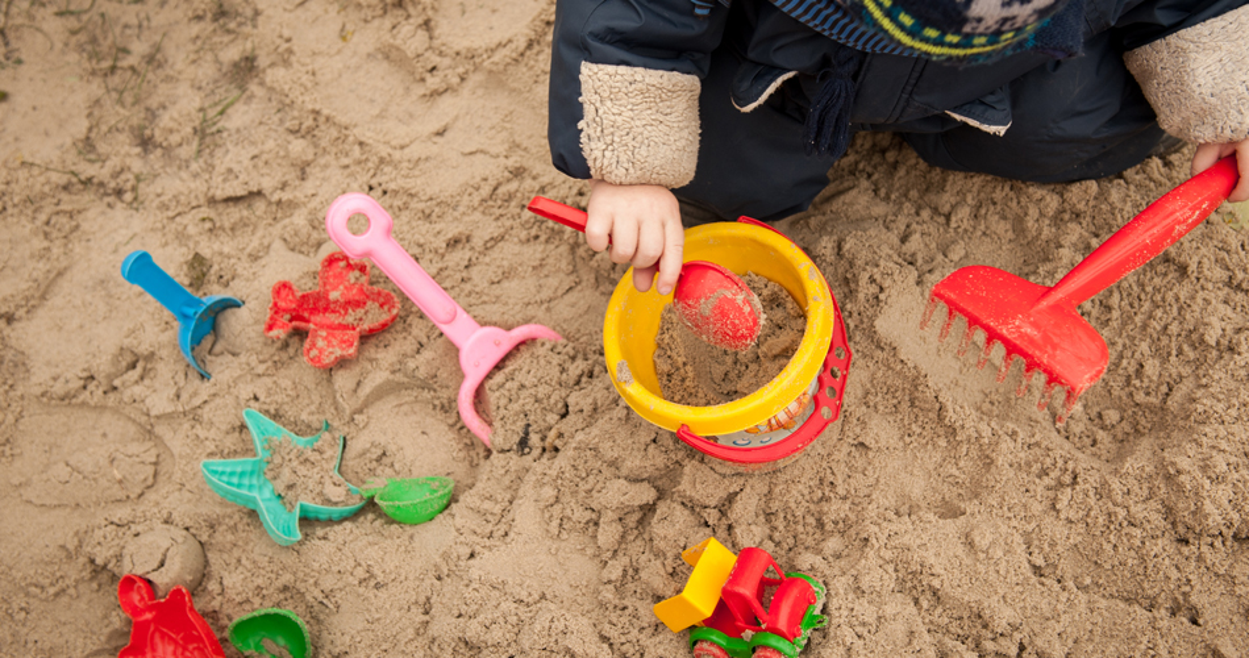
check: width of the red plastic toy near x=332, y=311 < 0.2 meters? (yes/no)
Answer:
yes
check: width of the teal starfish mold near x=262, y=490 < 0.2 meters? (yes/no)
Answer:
yes
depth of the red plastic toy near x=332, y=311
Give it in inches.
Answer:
27.8 inches
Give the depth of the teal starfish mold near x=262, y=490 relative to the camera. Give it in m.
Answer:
0.654 meters
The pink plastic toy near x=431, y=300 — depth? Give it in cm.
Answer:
68.4 centimeters
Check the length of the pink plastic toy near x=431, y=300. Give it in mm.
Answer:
207 millimeters
